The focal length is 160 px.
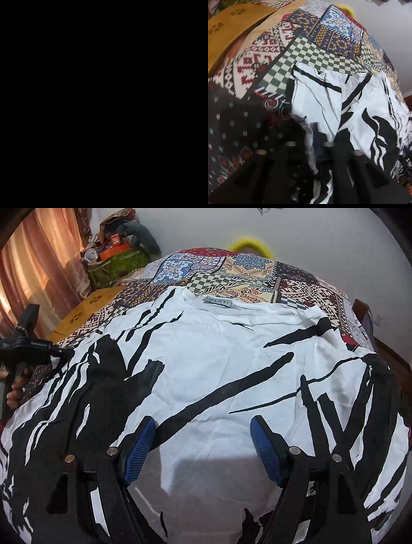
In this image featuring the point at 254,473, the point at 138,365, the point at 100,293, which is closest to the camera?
the point at 254,473

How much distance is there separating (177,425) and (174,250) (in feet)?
5.25

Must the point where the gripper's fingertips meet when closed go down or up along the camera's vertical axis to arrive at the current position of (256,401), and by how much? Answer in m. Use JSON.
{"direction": "up", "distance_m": 0.020}

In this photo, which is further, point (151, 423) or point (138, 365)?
point (138, 365)

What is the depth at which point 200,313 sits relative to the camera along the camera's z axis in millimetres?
190

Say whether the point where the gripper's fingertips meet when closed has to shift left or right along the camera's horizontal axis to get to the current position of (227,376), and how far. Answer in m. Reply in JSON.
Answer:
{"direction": "right", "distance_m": 0.021}

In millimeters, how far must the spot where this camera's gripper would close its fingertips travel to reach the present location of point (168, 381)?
46

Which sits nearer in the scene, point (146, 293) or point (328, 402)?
point (328, 402)

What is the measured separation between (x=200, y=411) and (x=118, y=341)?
14.0 centimetres

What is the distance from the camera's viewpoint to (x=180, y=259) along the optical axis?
0.45 metres

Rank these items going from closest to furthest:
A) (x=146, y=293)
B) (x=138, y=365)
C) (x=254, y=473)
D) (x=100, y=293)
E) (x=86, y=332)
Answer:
1. (x=254, y=473)
2. (x=138, y=365)
3. (x=86, y=332)
4. (x=146, y=293)
5. (x=100, y=293)

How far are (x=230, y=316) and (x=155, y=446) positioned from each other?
15.7 cm

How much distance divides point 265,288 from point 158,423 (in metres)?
0.27

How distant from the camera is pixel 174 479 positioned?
0.09 metres

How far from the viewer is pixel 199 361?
0.460ft

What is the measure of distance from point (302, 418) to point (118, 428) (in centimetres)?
14.6

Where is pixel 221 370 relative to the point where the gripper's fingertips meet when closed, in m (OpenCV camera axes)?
(0.016, -0.044, 0.002)

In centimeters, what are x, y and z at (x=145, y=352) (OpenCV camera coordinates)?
(-5.8, -2.8, 15.7)

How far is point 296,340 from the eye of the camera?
135 millimetres

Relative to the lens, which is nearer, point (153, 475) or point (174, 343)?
point (153, 475)

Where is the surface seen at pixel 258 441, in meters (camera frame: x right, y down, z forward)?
(0.036, 0.039, 0.092)

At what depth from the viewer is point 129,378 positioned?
0.467 ft

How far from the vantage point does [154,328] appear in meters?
0.18

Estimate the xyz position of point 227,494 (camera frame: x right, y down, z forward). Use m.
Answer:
(0.017, 0.075, 0.084)

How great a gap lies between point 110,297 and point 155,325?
22.99 inches

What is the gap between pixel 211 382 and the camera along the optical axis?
0.418ft

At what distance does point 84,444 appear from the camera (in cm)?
10.5
